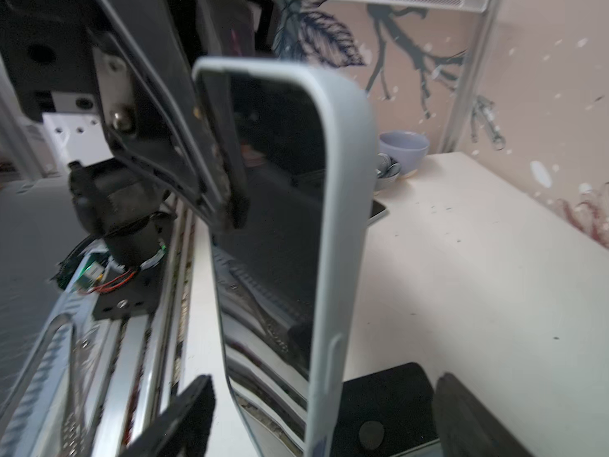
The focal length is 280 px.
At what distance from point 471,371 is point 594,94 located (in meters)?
0.541

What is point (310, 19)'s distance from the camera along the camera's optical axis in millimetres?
585

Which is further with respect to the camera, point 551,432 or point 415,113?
point 415,113

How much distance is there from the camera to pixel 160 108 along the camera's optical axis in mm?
89

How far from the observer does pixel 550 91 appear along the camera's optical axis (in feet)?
1.777

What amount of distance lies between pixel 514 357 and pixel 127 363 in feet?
1.470

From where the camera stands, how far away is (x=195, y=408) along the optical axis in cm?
8.2

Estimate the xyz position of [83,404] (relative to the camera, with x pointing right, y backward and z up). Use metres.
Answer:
(-0.217, -0.294, -0.163)

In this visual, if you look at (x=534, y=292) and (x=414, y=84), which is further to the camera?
(x=414, y=84)

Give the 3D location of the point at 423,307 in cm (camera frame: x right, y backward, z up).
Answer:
(16.6, -37.3, -10.2)

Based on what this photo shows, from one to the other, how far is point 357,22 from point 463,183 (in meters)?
0.417

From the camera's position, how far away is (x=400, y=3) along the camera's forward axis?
1.771 feet

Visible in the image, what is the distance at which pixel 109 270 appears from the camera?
1.354ft

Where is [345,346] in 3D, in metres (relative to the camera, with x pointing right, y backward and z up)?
(0.010, -0.062, -0.025)

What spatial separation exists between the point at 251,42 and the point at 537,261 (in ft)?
1.774

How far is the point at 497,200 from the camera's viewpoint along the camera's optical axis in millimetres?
581

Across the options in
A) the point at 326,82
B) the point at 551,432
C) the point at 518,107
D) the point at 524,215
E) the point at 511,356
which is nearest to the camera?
the point at 326,82

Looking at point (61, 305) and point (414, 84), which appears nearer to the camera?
point (61, 305)

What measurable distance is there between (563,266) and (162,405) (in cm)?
59.9

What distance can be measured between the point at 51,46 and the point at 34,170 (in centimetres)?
69.0

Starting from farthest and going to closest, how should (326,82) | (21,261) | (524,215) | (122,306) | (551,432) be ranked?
(524,215)
(21,261)
(122,306)
(551,432)
(326,82)

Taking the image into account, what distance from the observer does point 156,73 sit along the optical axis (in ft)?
0.275

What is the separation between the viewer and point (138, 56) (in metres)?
0.084
